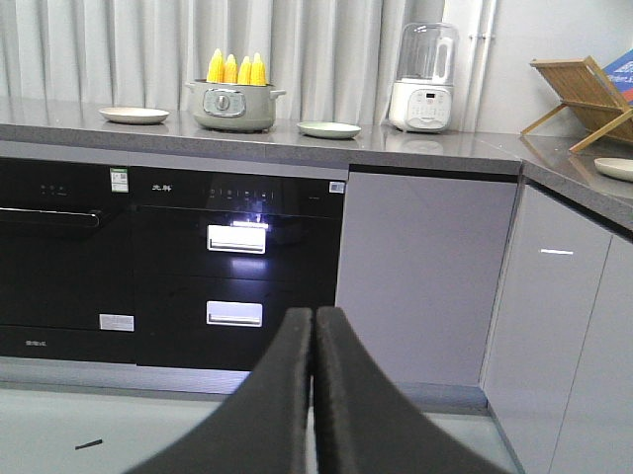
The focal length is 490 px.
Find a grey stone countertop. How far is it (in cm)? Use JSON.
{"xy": [414, 148], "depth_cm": 138.3}
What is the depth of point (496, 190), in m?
1.326
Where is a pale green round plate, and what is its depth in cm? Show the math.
Position in the image: (329, 130)
Endpoints: (298, 128), (359, 132)
Apparent span = sqrt((359 - 298)^2 + (132 - 128)^2) = 61 px
Actual span: about 17.8 cm
Distance = focal length * actual span / apparent span = 490 * 17.8 / 61 = 143.0 cm
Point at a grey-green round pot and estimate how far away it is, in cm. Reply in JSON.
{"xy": [233, 106], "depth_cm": 136.5}
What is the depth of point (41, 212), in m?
1.332
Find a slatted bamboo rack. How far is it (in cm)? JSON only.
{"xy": [583, 94], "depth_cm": 158.5}
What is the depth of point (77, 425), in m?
1.407
